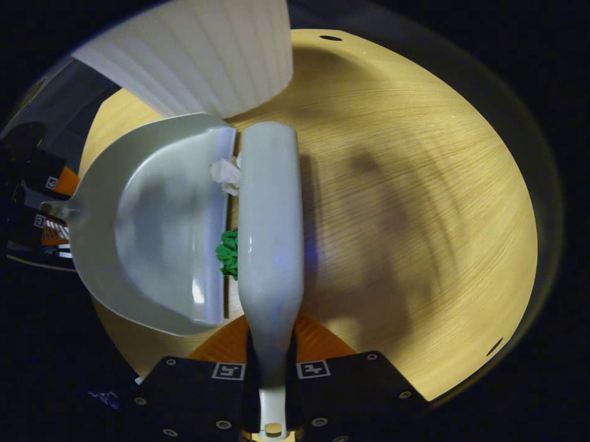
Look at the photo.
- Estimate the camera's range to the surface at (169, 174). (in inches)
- Close to 6.4 in.
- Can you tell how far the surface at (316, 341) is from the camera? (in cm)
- Close to 8.7 cm.
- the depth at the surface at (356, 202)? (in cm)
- Approximately 15.7 cm.
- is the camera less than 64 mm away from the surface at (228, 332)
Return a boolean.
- False
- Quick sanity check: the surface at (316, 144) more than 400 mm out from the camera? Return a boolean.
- False
